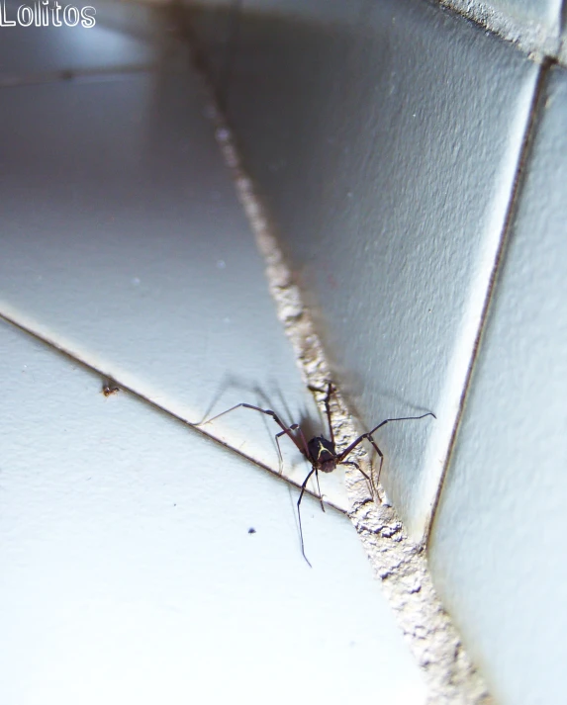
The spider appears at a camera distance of 194 mm.
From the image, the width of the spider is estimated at 46 mm.
